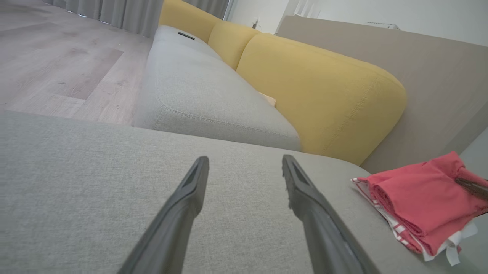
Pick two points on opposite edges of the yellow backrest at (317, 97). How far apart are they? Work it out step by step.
True size ~ 44.0 cm
Edge pixels: (301, 147), (332, 52)
Size in pixels = sqrt((332 - 301)**2 + (147 - 52)**2) = 100 px
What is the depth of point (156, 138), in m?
0.29
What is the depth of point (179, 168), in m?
0.24
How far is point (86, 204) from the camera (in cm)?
15.5
